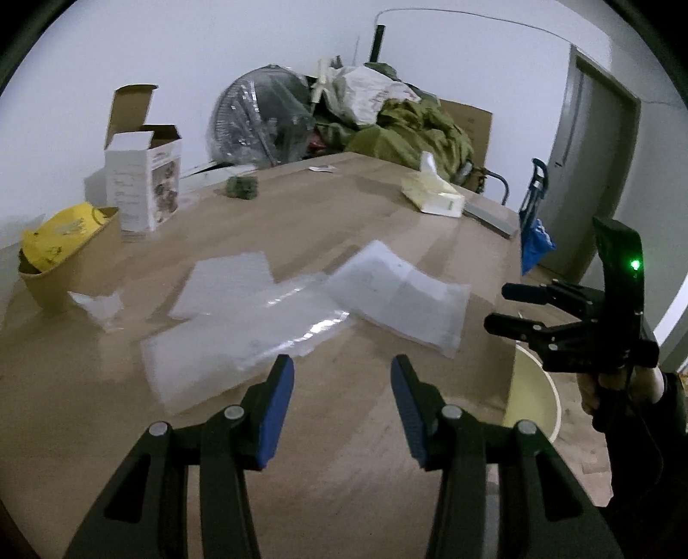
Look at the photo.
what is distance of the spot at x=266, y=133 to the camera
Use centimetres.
69.0 cm
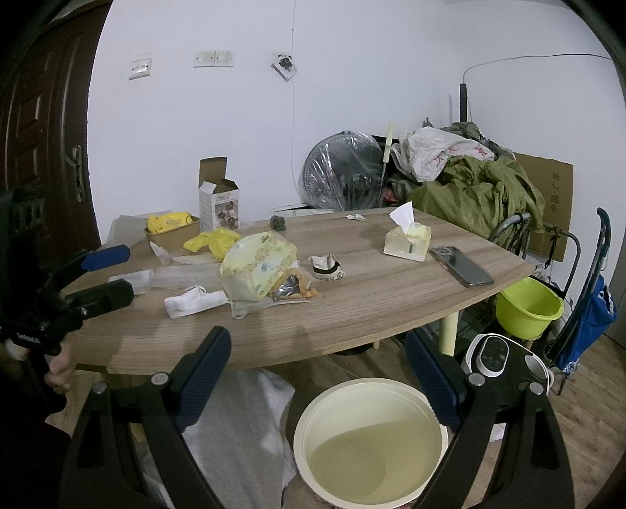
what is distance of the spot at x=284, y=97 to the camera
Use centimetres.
84.6 cm
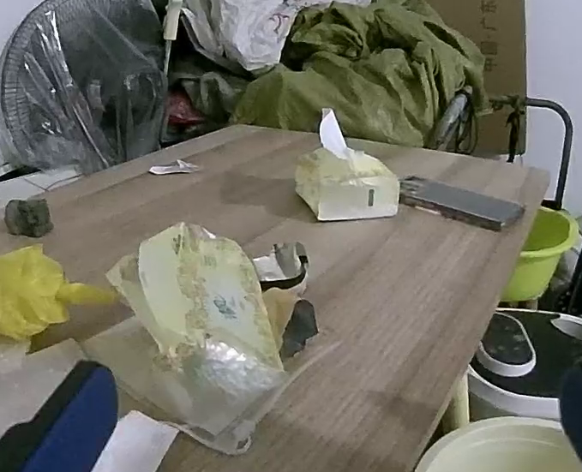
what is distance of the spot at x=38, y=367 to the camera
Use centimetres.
28.3 cm
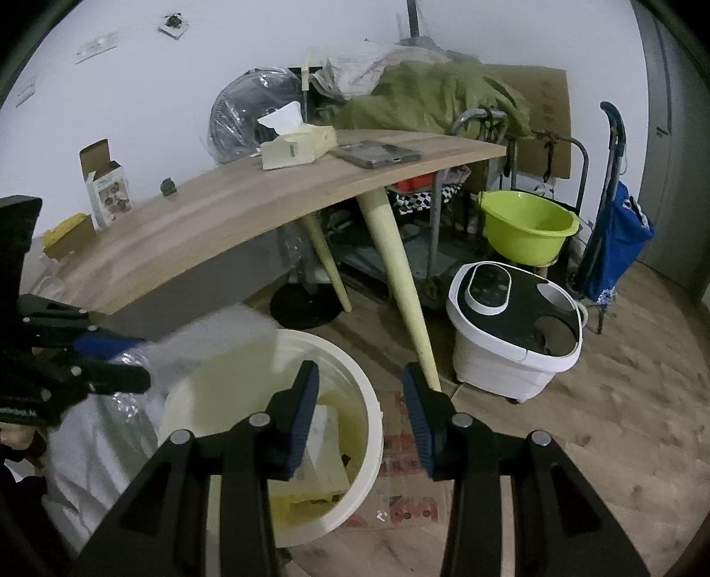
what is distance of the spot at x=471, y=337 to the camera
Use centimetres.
60.1 cm
